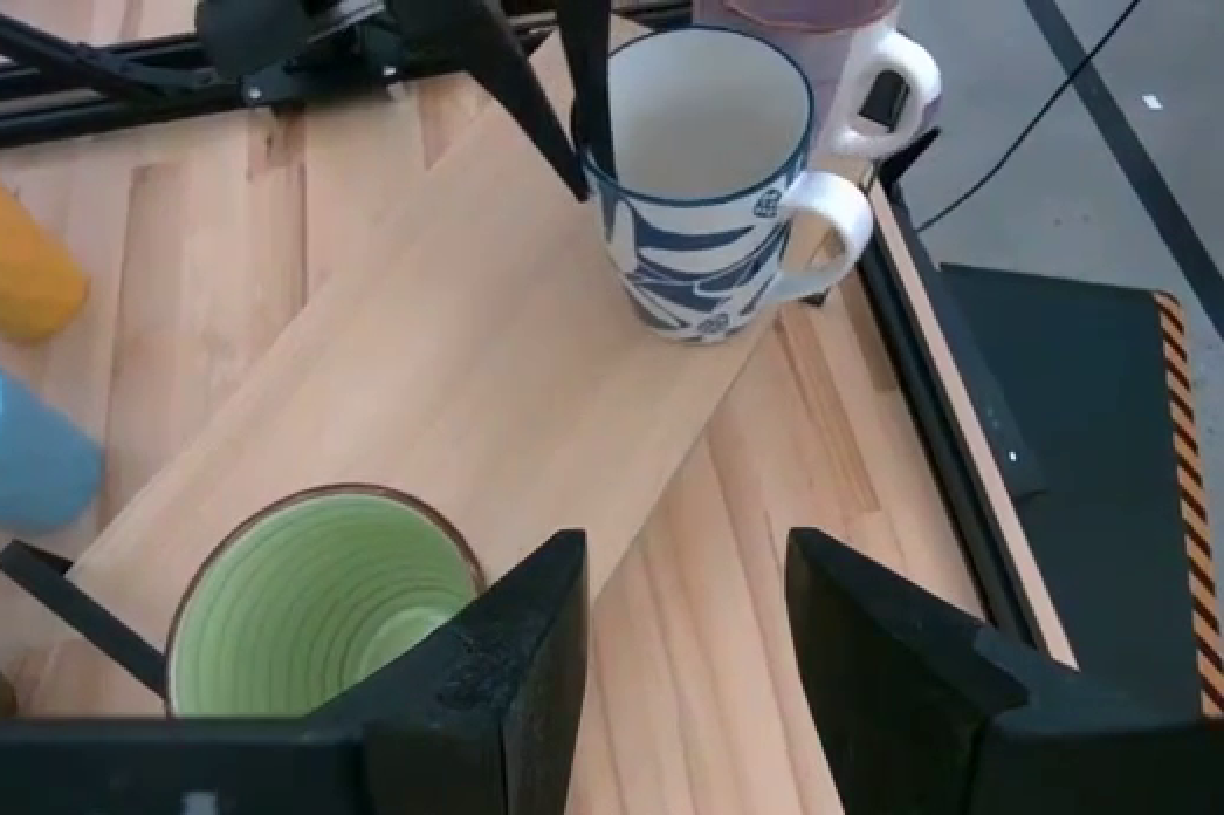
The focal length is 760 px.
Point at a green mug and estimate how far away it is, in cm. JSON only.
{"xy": [340, 574], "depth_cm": 24.8}
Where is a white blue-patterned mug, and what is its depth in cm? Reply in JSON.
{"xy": [731, 211], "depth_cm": 25.9}
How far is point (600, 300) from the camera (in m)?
0.37
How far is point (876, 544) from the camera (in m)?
0.47
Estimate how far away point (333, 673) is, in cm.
26.9
